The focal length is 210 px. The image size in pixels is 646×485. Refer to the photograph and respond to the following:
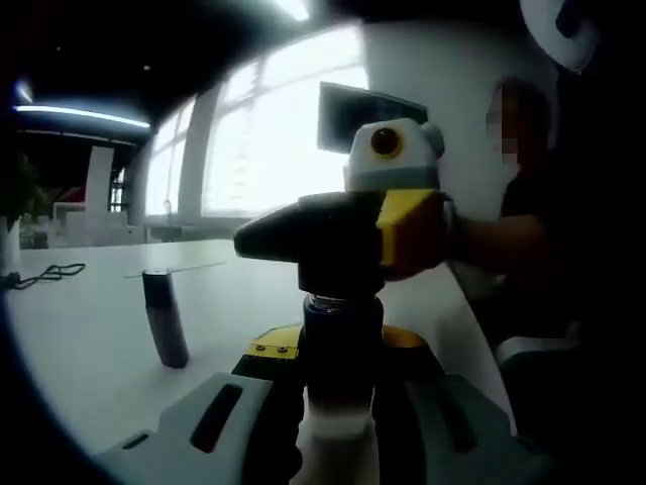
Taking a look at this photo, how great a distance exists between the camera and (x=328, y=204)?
7.2 cm

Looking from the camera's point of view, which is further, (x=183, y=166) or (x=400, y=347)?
(x=183, y=166)

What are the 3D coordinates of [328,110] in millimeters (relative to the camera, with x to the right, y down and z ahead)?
(-11, -586, 865)

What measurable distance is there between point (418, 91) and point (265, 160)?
1.261 meters

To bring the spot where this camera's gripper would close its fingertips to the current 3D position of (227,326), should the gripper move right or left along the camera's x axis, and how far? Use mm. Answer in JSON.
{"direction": "left", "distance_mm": 113}

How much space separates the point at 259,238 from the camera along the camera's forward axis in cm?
7.2

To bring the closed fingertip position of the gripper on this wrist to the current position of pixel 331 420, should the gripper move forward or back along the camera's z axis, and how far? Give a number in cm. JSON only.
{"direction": "back", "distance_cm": 4.2}

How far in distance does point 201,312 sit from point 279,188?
1432 millimetres

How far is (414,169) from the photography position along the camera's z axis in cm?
14.5

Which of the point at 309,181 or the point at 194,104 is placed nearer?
the point at 309,181

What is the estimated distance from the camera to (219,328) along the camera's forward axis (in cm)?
19.7

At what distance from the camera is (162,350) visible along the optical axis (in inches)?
4.40

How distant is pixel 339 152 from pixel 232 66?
242.8 centimetres

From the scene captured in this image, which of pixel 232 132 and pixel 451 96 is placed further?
pixel 232 132

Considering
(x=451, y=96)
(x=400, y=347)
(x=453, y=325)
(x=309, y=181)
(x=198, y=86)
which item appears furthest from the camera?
(x=198, y=86)

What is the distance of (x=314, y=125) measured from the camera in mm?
1435

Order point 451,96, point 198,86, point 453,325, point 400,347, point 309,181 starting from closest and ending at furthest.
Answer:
point 400,347, point 453,325, point 451,96, point 309,181, point 198,86

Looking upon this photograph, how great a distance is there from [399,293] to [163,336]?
34.0 centimetres

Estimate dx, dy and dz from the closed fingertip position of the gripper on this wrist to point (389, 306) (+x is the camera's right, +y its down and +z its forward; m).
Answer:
(0.087, 0.048, 0.167)

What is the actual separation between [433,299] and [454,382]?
290 mm

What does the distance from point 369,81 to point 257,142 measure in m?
1.051

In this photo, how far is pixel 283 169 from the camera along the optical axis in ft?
5.085

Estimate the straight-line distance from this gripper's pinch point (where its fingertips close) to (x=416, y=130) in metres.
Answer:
0.153

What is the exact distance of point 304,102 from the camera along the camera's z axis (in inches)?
58.06

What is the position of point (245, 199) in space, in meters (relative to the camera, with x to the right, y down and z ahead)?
(-0.721, -0.327, 1.701)

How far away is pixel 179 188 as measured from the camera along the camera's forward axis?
2183 mm

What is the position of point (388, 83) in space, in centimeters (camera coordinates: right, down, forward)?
(38.6, -104.3, 113.5)
